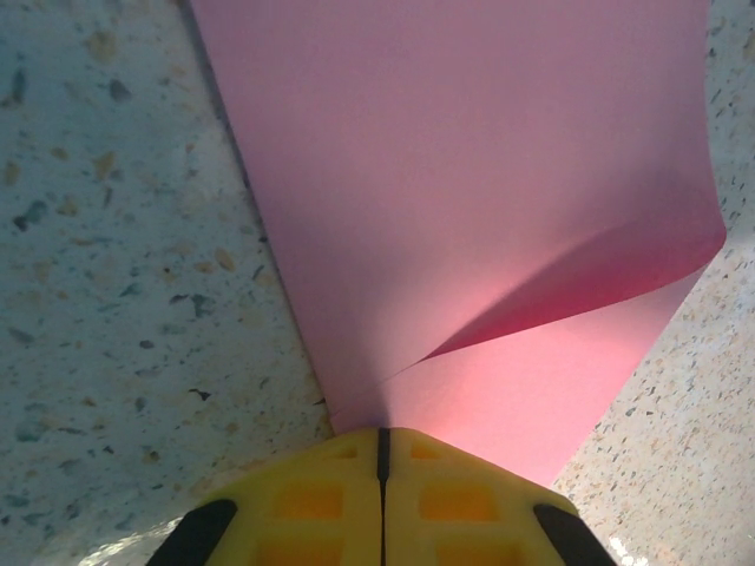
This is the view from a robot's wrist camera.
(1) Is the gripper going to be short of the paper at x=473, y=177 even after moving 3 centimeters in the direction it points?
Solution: No
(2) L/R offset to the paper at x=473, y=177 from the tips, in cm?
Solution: Taken left-right from the claw, the paper at x=473, y=177 is located 1.5 centimeters to the right.
